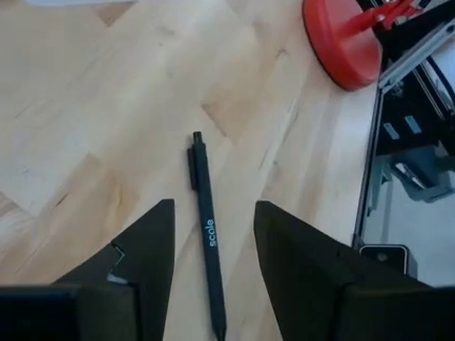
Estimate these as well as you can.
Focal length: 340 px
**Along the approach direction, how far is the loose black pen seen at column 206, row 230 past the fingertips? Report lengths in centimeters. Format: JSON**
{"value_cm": 10.4}

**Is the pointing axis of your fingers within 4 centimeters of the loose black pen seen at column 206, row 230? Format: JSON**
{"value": false}

